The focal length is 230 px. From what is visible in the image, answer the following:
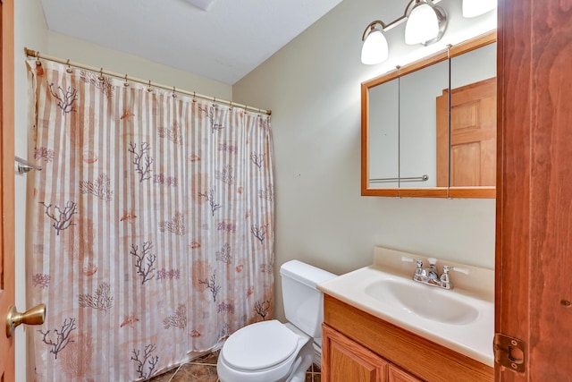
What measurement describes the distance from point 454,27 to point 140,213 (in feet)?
6.38

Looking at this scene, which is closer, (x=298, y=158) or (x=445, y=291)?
(x=445, y=291)

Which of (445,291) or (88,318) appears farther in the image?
(88,318)

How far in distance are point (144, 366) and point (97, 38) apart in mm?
2377

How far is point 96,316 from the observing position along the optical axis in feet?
4.54

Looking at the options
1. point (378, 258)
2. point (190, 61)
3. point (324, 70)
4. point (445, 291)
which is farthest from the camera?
point (190, 61)

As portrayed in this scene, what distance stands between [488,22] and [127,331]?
2434 millimetres

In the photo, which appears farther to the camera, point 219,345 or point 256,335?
point 219,345

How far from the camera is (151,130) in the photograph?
1.56m

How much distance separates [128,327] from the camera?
1484mm

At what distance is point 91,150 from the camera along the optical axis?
1.38 metres

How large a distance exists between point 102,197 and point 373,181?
1.57 m

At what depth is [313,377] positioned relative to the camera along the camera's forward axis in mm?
1573

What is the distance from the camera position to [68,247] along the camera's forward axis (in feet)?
4.26

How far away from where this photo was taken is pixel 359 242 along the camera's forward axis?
1394 mm

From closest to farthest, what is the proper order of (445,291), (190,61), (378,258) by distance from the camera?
(445,291) → (378,258) → (190,61)

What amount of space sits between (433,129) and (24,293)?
82.5 inches

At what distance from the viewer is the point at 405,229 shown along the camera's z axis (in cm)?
119

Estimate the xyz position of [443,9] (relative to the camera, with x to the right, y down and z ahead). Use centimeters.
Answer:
(70, -81, 105)

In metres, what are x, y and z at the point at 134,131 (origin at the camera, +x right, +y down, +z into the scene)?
(-0.96, -0.38, 1.50)

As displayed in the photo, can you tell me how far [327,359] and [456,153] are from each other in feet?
3.42

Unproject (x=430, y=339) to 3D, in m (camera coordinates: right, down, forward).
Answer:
(0.43, 0.44, 0.69)

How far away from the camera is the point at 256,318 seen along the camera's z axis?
2.01 meters
